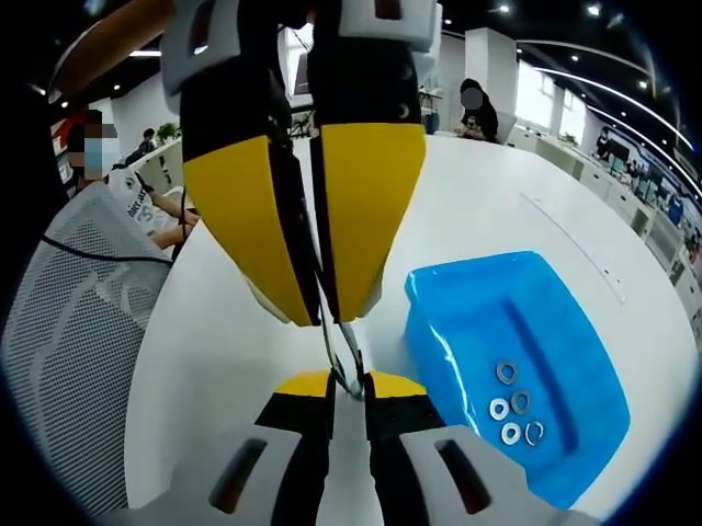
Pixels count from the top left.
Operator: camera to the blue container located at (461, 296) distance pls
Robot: 5.9 inches
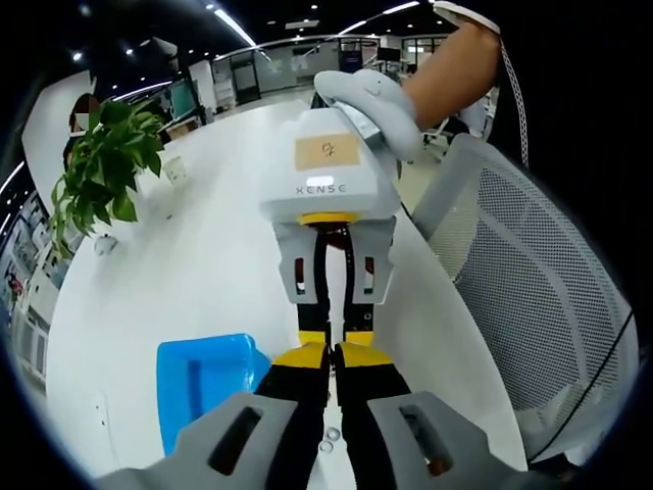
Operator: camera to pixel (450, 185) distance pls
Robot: 10.4 inches
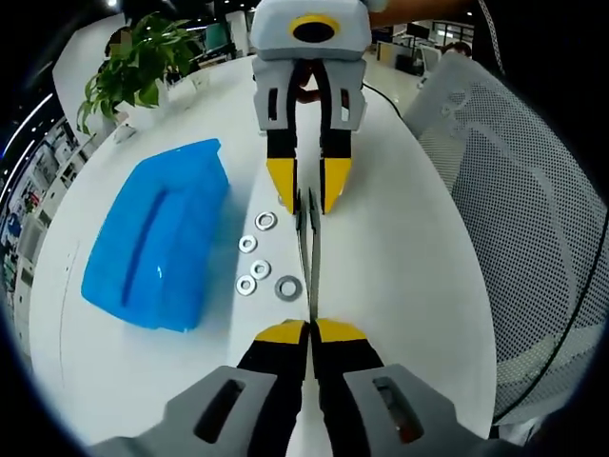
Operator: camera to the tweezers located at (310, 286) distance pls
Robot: 5.4 inches
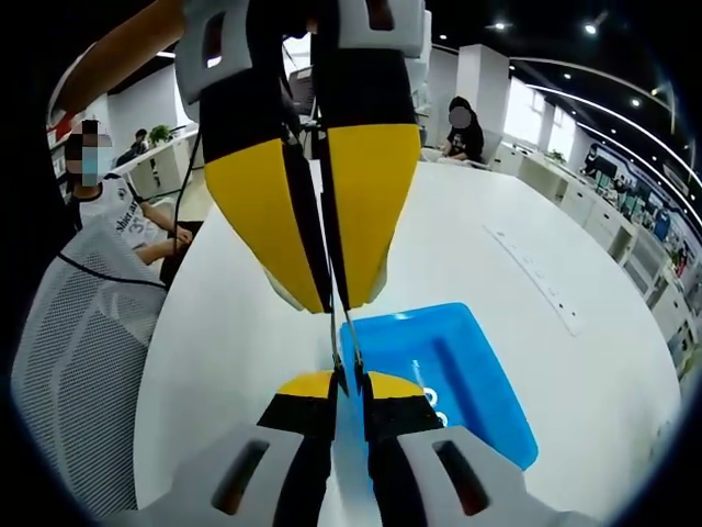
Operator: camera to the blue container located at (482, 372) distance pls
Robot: 6.5 inches
